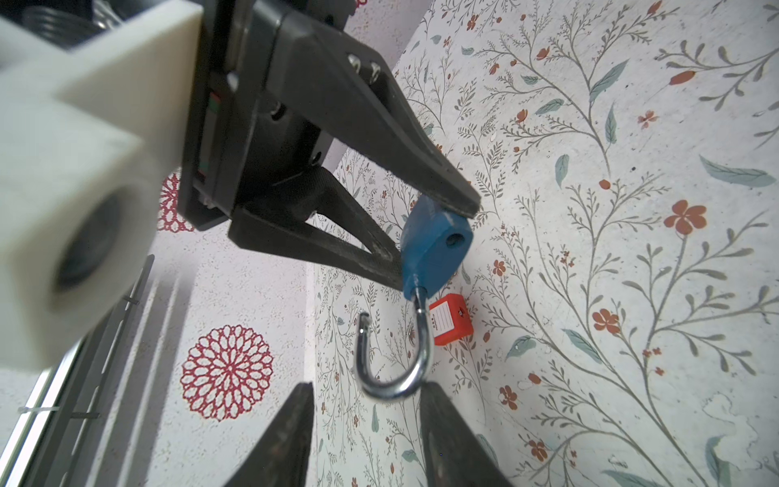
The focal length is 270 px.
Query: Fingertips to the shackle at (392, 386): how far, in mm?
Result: 15 mm away.
